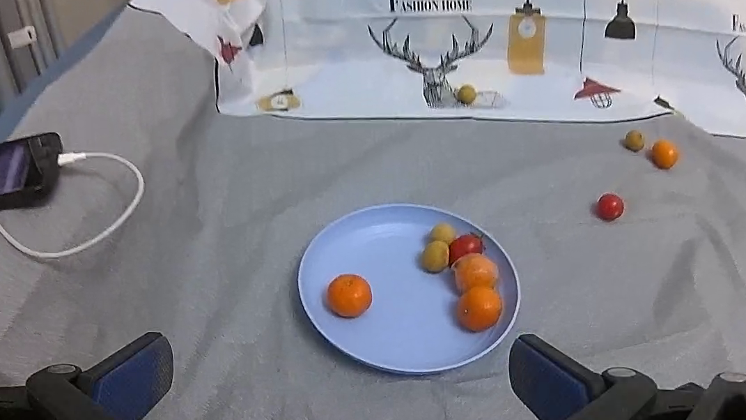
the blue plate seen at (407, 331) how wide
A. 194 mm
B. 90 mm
A
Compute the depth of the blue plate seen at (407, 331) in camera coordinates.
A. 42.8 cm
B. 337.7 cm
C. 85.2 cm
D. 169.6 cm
A
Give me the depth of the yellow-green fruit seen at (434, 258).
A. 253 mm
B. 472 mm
B
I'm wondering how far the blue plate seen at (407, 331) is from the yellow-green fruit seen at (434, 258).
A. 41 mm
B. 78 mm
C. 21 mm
B
